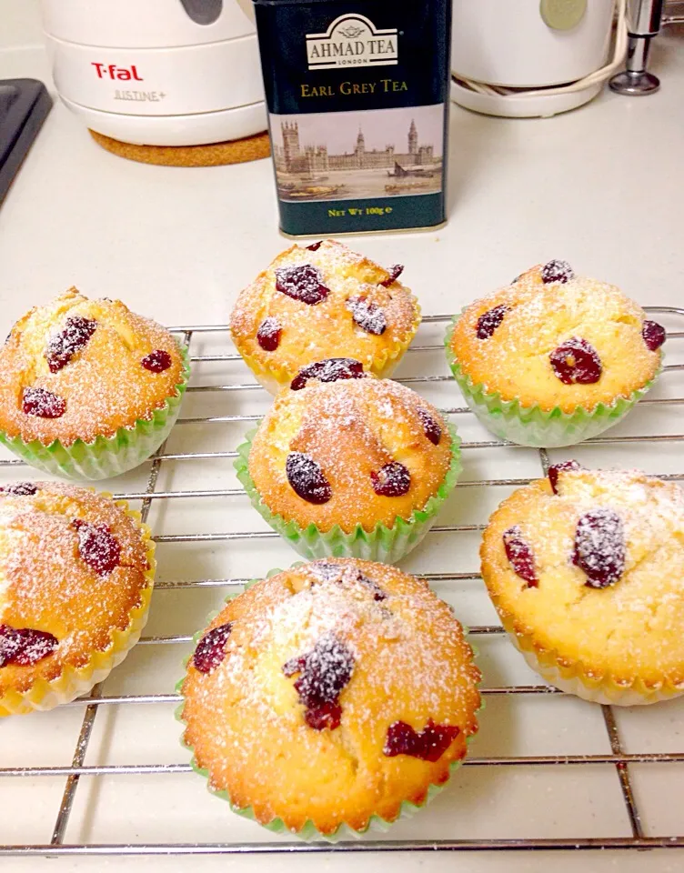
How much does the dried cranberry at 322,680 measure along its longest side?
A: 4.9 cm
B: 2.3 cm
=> B
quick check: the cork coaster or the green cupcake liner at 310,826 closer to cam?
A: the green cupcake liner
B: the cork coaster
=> A
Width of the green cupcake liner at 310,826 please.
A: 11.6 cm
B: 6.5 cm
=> B
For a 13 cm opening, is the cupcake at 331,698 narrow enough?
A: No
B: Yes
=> B
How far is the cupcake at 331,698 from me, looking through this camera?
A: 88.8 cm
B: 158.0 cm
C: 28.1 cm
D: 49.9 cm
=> C
